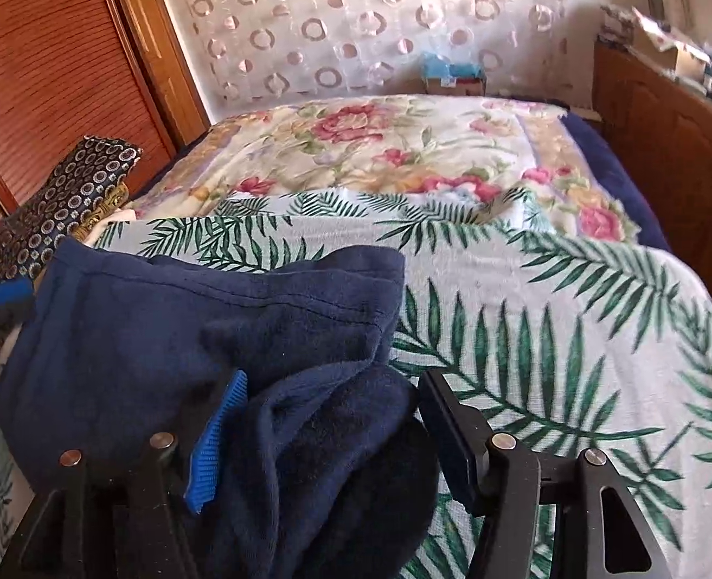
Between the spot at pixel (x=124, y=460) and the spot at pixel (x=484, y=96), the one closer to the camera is the spot at pixel (x=124, y=460).
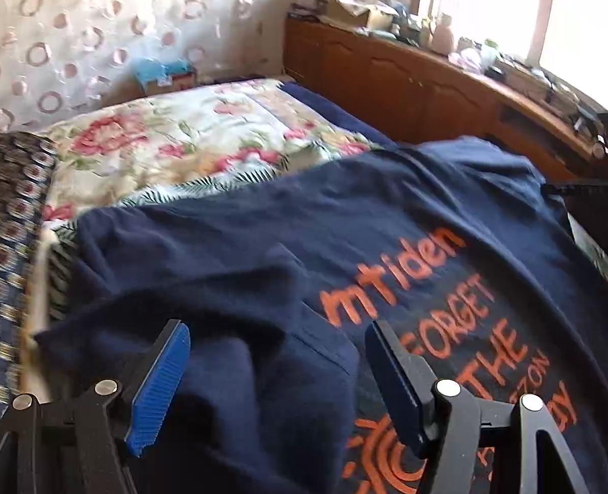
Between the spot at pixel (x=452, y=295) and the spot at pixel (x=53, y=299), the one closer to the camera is the spot at pixel (x=53, y=299).
